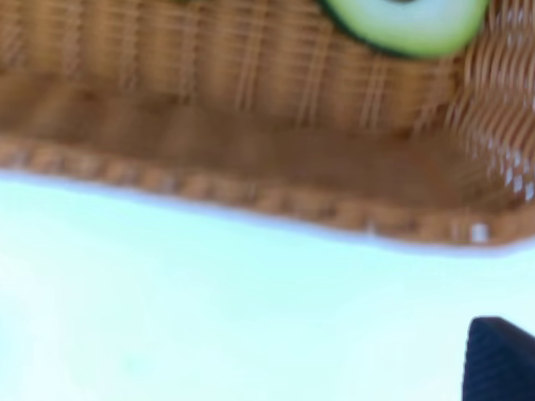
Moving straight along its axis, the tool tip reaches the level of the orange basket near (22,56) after 7.4 in.
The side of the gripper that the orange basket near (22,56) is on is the left.
